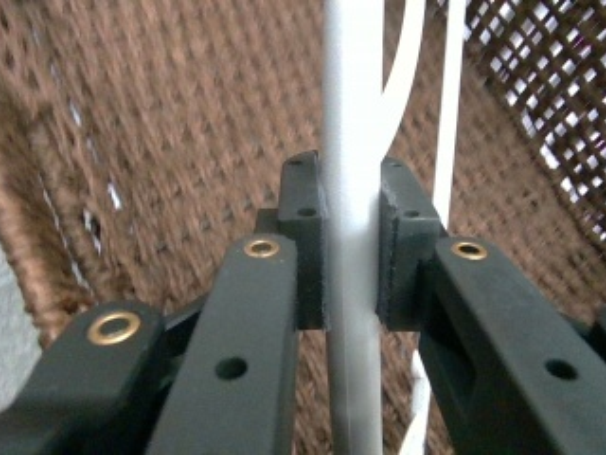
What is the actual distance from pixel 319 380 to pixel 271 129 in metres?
0.137

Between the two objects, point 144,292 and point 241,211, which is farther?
point 241,211

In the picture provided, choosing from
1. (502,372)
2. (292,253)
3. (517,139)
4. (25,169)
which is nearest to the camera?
(502,372)

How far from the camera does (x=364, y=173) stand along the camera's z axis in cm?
9.3

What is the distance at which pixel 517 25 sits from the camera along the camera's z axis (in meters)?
0.237

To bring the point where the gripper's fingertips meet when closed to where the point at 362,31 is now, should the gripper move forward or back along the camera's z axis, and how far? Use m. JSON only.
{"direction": "back", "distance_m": 0.021}

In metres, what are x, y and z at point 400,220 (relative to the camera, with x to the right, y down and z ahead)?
(0.020, -0.001, 0.084)

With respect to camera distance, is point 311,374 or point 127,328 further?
point 311,374

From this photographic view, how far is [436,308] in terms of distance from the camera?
0.267 feet

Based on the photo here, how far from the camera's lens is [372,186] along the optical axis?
0.309ft

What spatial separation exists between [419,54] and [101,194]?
0.213m

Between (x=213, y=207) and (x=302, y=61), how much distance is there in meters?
0.110

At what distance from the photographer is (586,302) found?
0.752 feet

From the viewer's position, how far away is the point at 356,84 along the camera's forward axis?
3.49 inches

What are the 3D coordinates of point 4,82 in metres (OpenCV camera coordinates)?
(-0.102, -0.049, 0.143)

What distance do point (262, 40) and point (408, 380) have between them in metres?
0.213

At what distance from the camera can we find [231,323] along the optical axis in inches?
2.42

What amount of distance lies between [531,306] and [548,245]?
0.206 meters

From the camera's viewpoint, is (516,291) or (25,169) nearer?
(516,291)

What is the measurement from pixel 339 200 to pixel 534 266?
189 mm

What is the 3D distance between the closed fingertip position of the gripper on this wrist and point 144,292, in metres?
0.115

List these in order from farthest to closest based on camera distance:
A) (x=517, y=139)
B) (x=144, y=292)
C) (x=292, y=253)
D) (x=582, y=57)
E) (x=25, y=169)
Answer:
1. (x=517, y=139)
2. (x=582, y=57)
3. (x=144, y=292)
4. (x=25, y=169)
5. (x=292, y=253)

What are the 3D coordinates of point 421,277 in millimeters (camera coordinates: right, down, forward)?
(25, 11, 87)

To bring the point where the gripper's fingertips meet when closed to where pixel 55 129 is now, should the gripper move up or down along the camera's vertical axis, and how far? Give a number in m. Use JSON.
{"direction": "up", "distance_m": 0.033}

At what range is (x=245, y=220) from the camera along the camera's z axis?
0.703ft

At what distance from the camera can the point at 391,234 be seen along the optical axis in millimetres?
87

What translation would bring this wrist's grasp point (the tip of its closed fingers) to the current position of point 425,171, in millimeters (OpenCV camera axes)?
(64, -29, 135)
